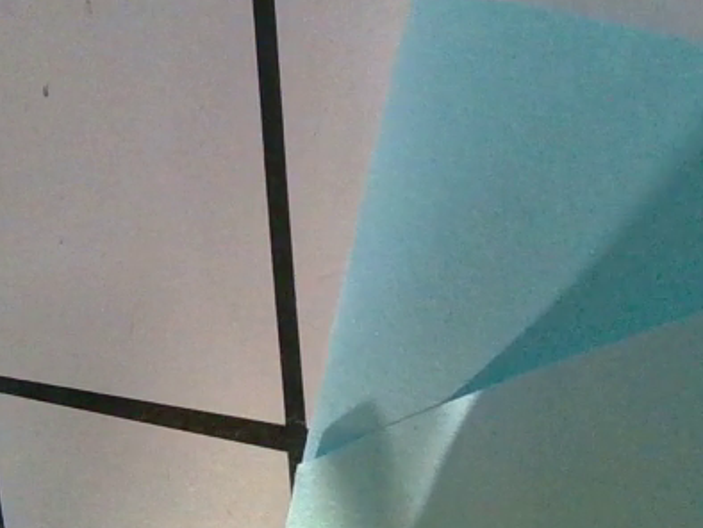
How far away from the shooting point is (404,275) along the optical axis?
8.5 centimetres

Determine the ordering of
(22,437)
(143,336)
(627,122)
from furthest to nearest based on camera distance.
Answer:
(22,437), (143,336), (627,122)

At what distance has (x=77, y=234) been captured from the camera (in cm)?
12.8

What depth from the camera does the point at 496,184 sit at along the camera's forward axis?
0.08 meters

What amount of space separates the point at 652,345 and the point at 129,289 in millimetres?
85

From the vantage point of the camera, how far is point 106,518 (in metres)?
0.13

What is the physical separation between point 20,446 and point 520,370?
0.12m

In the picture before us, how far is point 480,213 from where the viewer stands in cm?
7.8

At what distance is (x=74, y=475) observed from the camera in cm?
13.8

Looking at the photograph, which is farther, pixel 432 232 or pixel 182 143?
pixel 182 143

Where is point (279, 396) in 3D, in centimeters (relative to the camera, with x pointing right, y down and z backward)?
(-1.0, 1.9, -10.0)

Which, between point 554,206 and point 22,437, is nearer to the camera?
point 554,206

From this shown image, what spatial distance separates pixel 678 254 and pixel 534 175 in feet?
0.05

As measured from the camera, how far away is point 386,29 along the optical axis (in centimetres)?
8.4

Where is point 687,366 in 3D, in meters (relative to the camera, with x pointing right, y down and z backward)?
(0.032, 0.010, -0.065)

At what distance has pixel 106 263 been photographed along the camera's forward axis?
0.12 metres

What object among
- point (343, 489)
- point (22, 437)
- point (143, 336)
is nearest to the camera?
point (343, 489)

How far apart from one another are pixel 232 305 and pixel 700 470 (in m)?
0.07

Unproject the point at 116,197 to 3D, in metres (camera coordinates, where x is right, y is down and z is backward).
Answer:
(-0.039, -0.011, -0.119)

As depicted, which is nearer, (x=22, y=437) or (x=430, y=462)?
(x=430, y=462)

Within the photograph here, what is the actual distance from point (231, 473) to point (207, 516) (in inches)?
0.43

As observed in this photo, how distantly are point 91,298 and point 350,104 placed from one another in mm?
66

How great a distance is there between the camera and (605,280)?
0.228 ft
